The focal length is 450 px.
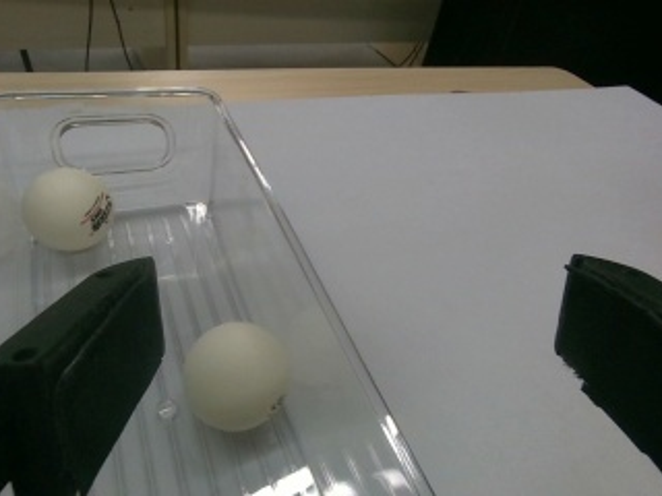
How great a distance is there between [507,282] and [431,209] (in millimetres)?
70

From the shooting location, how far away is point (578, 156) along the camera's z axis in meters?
0.422

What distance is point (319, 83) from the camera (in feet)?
1.518

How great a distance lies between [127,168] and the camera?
23.6 centimetres

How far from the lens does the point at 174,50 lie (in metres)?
1.300

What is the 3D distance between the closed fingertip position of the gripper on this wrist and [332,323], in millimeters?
32

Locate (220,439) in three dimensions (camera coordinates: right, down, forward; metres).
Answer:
(-0.043, 0.075, 0.172)

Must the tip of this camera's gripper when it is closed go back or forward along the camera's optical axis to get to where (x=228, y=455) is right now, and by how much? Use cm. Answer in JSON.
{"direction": "forward", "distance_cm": 5.6}

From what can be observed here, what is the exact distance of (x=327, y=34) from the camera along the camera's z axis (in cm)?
151.1

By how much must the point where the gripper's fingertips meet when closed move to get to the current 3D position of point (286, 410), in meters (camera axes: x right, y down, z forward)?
(-0.025, 0.061, 0.073)

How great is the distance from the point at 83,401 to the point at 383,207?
0.252m

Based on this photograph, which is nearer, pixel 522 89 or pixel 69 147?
pixel 69 147

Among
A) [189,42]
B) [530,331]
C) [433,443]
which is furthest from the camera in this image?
[189,42]

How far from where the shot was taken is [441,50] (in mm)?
1356

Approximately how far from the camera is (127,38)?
4.057ft

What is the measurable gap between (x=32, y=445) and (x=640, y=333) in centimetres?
8.9

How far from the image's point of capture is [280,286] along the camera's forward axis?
0.233 metres

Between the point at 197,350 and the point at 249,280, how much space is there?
76 millimetres

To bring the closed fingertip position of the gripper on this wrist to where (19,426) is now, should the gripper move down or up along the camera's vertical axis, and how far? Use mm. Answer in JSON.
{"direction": "down", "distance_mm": 17}

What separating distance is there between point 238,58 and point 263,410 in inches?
57.87

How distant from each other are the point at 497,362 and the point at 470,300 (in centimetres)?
4.0

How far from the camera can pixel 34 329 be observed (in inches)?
2.46

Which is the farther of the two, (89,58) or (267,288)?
(89,58)

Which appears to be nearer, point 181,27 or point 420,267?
point 420,267

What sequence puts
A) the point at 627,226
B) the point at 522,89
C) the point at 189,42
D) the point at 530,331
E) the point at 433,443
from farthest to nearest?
the point at 189,42, the point at 522,89, the point at 627,226, the point at 530,331, the point at 433,443

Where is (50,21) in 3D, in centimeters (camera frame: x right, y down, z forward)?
(-73.0, -59.0, 112.5)

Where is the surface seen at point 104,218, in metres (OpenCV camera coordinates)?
(-0.106, -0.014, 0.205)
